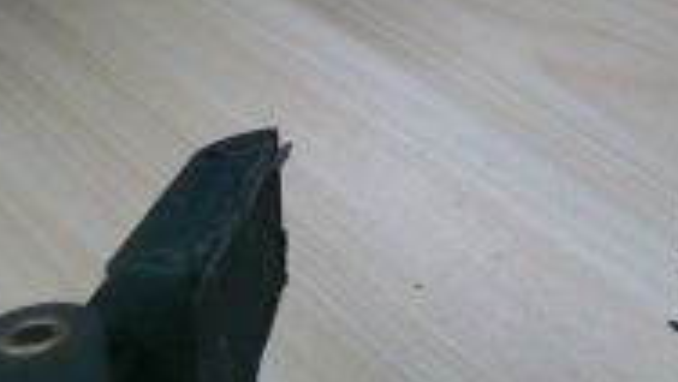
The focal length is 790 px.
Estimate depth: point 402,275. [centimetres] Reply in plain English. Somewhere near 20 centimetres.
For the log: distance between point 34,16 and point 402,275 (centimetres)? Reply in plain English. About 17 centimetres, straight-line.
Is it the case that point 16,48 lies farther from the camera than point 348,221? Yes.
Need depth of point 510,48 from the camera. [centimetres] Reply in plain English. The depth is 25 centimetres.
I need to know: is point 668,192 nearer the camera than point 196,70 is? Yes.
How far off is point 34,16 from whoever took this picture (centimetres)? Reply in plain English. The camera is 28 centimetres from point 34,16.
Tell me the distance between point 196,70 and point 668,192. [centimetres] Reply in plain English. About 15 centimetres apart.
